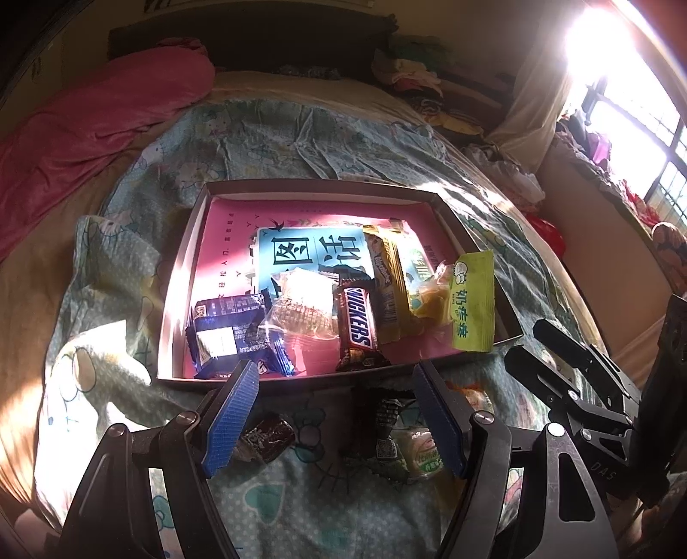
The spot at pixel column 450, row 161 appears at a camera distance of 559 millimetres.
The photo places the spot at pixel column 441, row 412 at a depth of 82 millimetres.
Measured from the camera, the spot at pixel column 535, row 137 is 1103 millimetres away.
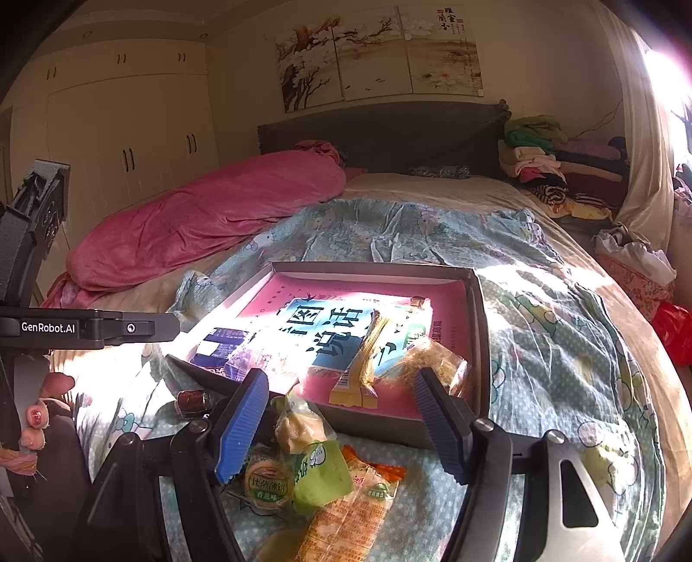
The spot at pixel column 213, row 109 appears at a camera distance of 2157 millimetres.
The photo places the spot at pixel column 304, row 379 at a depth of 234 millimetres.
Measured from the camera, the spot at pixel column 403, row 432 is 161 millimetres away.
